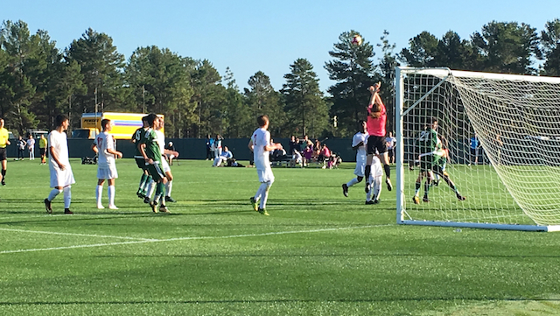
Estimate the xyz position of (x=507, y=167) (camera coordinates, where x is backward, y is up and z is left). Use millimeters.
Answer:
(-17875, -231, -5467)

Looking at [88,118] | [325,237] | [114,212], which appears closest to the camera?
[325,237]

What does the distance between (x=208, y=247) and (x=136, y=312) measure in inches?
147

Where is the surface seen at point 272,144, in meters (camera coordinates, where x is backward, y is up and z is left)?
(-14.41, 0.25, 0.14)

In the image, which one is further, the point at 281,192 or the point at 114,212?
the point at 281,192

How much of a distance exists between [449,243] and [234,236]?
10.3 feet

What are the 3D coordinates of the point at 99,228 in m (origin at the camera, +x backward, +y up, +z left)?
(-12.24, -1.16, 2.97)

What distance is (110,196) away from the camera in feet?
52.5

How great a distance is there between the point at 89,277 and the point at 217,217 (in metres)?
6.29

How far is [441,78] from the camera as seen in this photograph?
12.7 metres

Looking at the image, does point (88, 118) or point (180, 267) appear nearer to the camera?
point (180, 267)

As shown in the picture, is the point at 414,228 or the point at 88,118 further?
the point at 88,118

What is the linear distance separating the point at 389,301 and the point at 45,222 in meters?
8.41

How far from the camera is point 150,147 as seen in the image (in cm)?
1504

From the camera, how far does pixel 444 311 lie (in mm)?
6160

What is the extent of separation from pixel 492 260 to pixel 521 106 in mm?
10829

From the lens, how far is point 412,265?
8.31m

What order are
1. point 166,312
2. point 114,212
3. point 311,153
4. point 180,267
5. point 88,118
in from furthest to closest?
point 88,118 → point 311,153 → point 114,212 → point 180,267 → point 166,312

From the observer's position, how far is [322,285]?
7258 millimetres

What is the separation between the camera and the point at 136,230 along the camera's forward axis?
11.9 meters

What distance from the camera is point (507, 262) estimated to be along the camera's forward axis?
8.48 meters

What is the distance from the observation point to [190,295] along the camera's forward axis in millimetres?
6871

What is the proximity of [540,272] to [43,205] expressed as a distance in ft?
40.1
